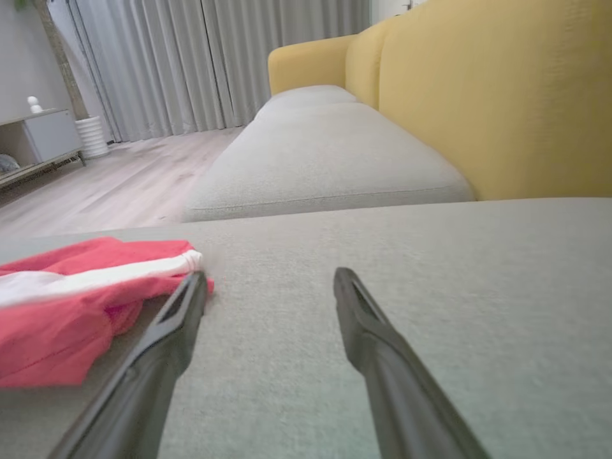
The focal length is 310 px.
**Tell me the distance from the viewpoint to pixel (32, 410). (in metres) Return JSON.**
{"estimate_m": 0.166}

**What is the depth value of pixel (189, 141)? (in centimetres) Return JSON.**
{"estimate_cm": 314.7}

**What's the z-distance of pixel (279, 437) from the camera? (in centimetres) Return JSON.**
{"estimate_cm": 15.3}

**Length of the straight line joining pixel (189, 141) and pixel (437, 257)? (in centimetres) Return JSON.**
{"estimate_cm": 327.4}

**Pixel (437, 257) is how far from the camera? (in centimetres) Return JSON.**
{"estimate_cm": 28.6}

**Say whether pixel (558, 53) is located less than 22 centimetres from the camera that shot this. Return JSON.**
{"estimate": false}

